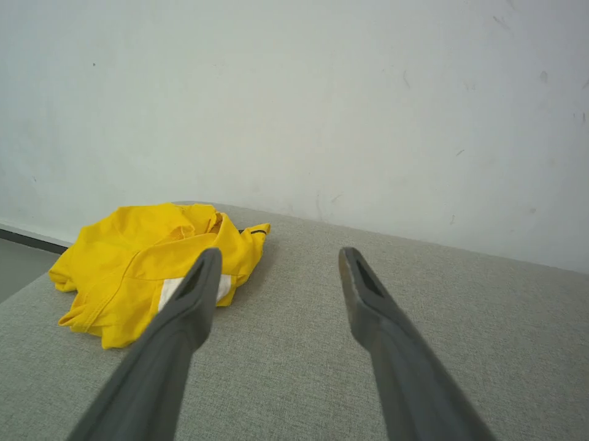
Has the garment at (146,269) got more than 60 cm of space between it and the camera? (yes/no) No
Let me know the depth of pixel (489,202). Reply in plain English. About 54.2 cm from the camera.
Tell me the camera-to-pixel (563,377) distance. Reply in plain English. The camera is 25.4 cm from pixel (563,377).
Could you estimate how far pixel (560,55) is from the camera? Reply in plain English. Close to 42.1 cm.
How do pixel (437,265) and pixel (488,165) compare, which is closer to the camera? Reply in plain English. Pixel (437,265) is closer.
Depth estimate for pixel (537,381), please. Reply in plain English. Depth: 25.0 cm.
